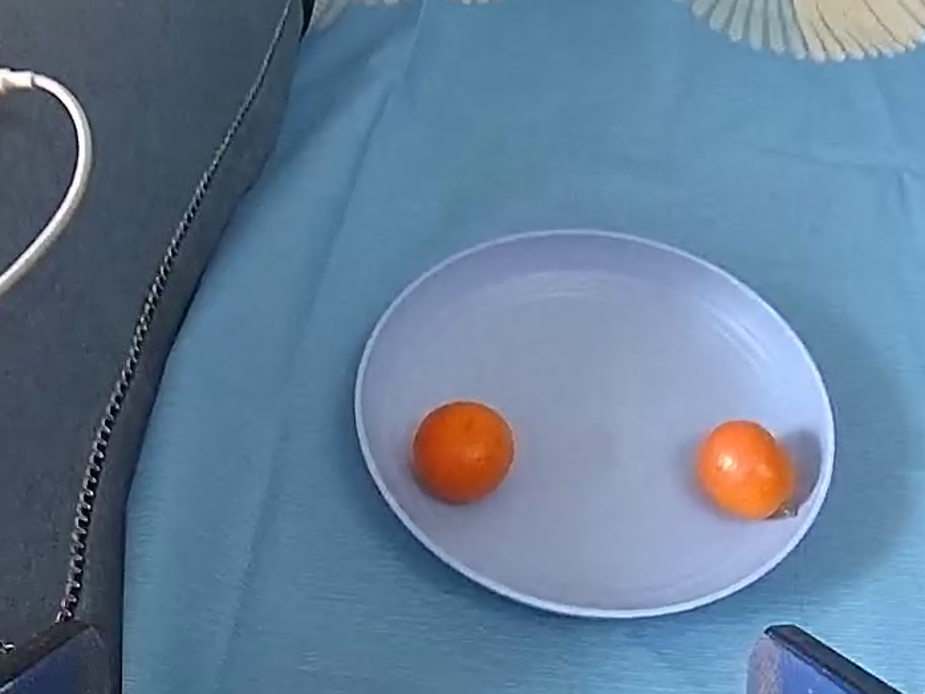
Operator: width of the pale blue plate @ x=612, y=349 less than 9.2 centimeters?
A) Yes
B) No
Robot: B)
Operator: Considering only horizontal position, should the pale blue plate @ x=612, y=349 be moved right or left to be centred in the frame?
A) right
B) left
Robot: B)
